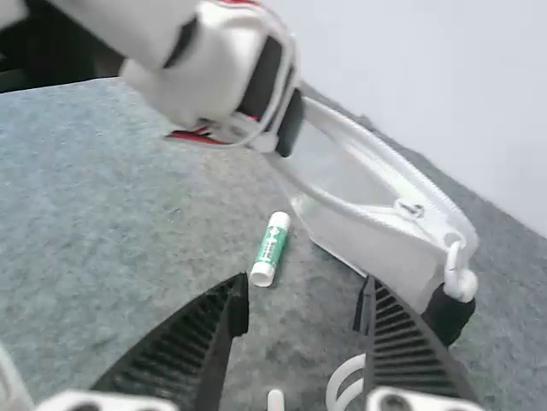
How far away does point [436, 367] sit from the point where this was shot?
around 8 centimetres
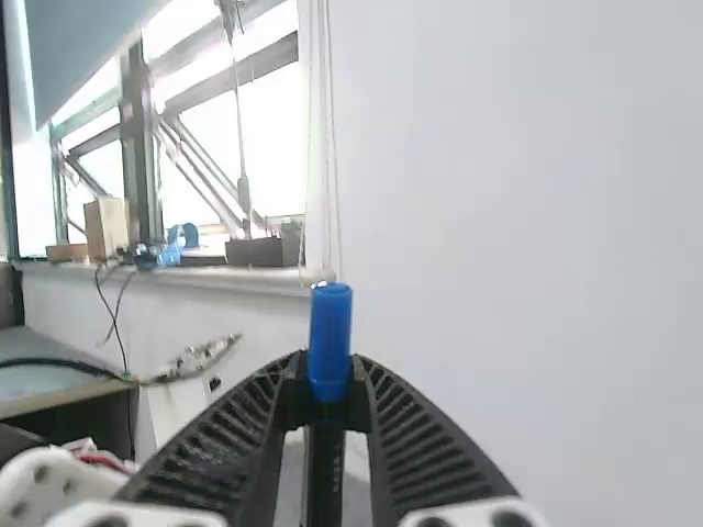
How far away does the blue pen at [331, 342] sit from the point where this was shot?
around 12 centimetres
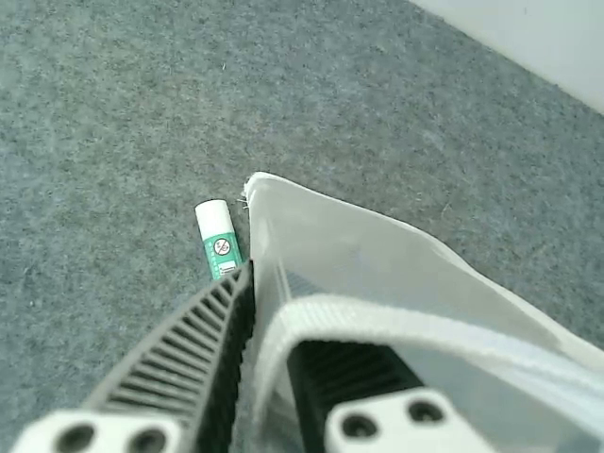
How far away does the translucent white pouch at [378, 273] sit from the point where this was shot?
around 30 centimetres
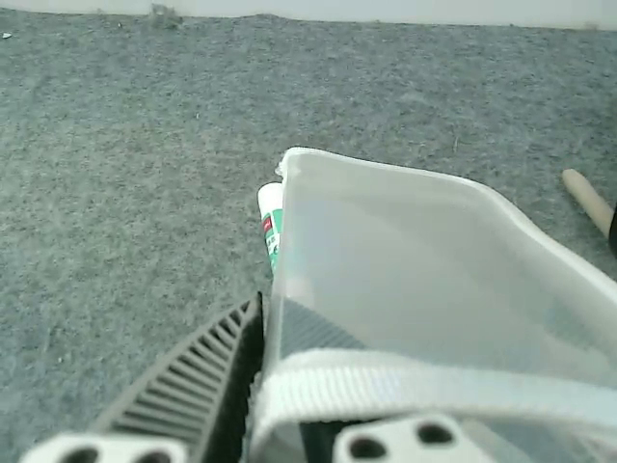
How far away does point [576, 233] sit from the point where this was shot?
around 28 centimetres
